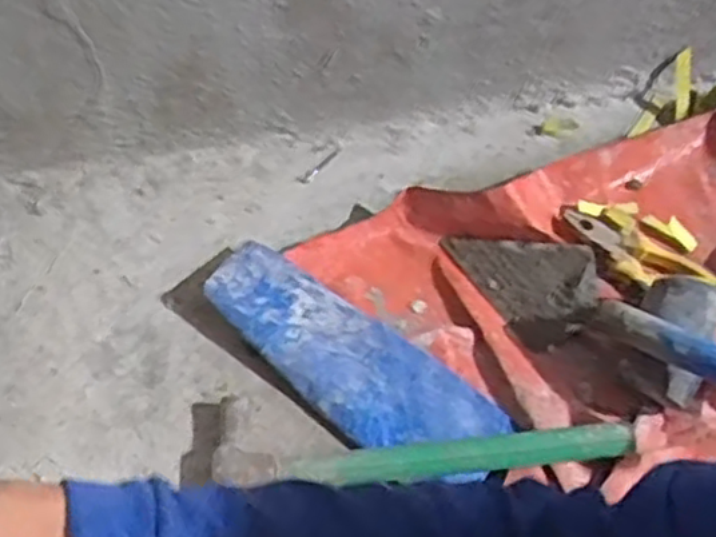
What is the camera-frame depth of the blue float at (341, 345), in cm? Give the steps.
Edges: (245, 242), (503, 434)
True size across the line of sight: about 26.6 cm
Size in pixels = sqrt((503 - 245)^2 + (434 - 242)^2) = 322 px
Focal length: about 860 px
Depth = focal length * true size / size in pixels = 860 * 26.6 / 322 = 71.0 cm
